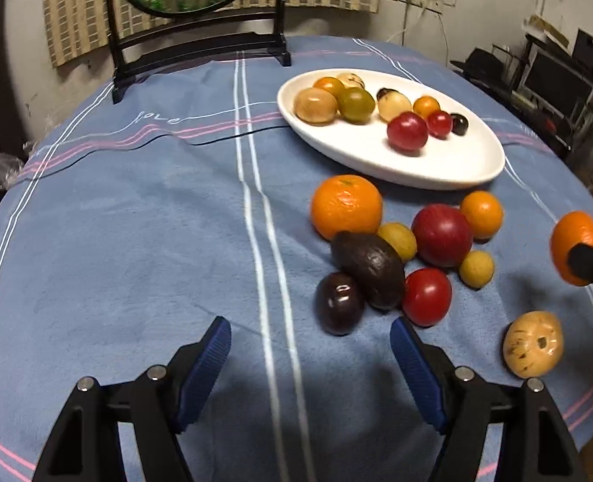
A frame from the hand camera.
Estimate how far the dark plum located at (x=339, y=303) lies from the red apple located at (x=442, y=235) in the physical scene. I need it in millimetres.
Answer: The distance is about 75 millimetres.
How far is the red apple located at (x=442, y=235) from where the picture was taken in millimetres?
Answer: The red apple located at (x=442, y=235) sits about 142 millimetres away.
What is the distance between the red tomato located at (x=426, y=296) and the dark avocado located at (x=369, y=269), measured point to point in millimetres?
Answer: roughly 36 millimetres
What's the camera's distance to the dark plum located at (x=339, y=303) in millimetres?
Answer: 124 millimetres from the camera.
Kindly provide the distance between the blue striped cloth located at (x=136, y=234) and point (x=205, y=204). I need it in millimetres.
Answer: Roughly 59 millimetres in a straight line.
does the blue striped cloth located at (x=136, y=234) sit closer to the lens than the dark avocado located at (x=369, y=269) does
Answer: no
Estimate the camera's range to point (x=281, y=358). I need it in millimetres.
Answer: Around 126 millimetres.
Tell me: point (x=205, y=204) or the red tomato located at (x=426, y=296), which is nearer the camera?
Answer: The red tomato located at (x=426, y=296) is nearer.
